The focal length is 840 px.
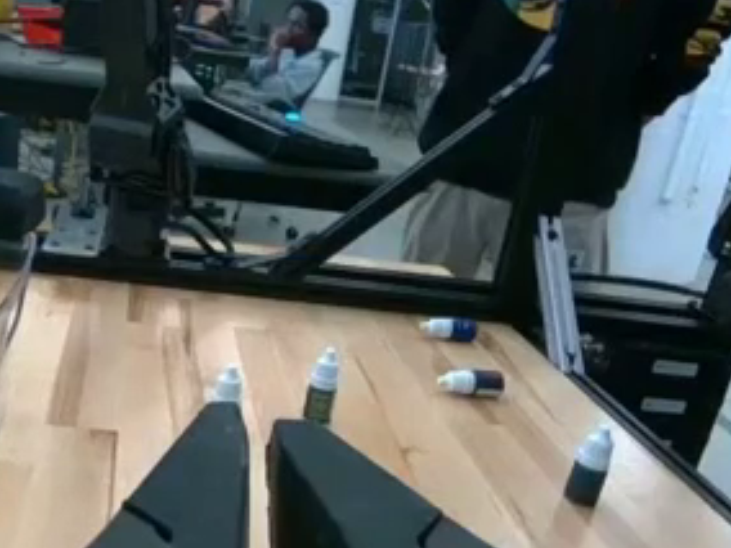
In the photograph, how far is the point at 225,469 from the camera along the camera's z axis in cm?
8.2

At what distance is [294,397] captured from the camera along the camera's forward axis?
0.48m

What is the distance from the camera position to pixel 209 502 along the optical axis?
74mm

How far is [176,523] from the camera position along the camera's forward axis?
0.226 ft
